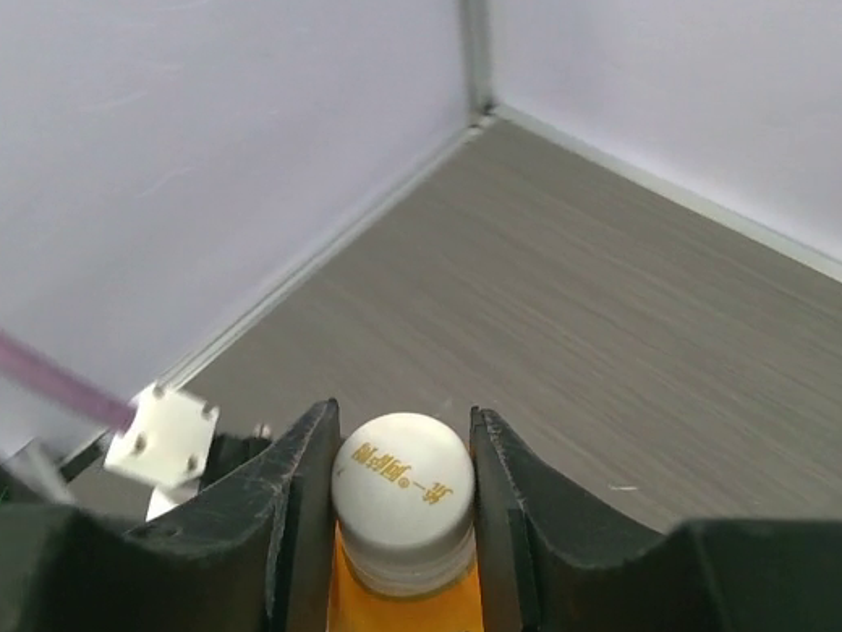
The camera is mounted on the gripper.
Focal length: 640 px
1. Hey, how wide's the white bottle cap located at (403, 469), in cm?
That'd be about 2.7cm.
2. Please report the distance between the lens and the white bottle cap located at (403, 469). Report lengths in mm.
Maybe 127mm.
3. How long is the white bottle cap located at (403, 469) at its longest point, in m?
Around 0.038m, longest side.
